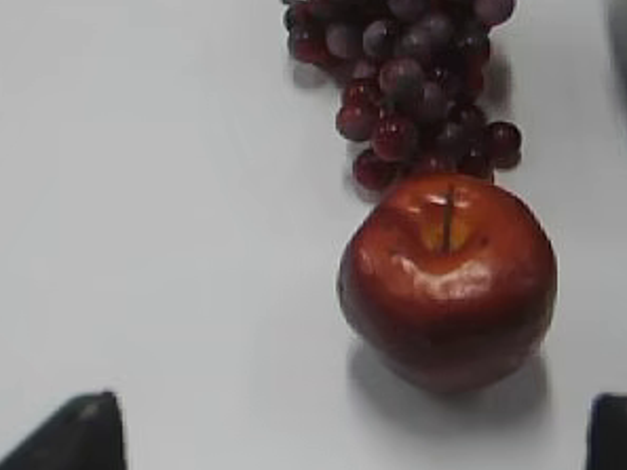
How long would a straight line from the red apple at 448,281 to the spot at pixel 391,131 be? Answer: 115 mm
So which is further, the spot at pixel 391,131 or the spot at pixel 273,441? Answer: The spot at pixel 391,131
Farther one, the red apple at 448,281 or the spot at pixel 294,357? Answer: The spot at pixel 294,357
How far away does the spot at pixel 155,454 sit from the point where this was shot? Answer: 353 mm
